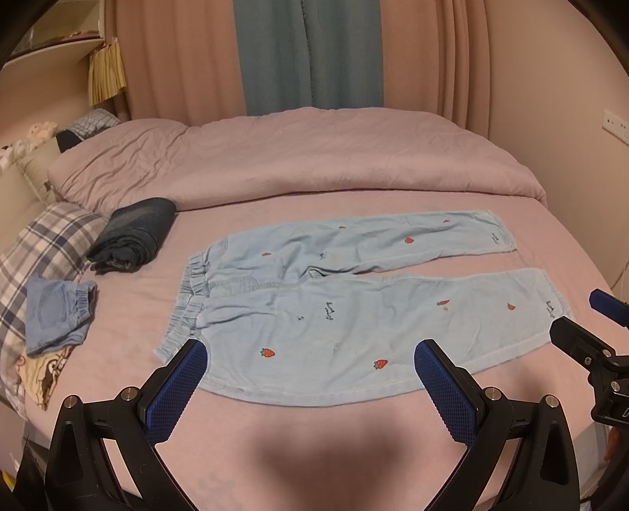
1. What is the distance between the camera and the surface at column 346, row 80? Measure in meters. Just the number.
1.067
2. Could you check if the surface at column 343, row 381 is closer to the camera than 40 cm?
Yes.
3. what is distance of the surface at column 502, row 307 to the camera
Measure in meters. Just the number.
0.321
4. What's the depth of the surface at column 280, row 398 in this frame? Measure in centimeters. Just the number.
26.0
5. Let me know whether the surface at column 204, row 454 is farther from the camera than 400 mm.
No.
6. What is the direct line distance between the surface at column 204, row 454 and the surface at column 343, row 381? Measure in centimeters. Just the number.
19.8
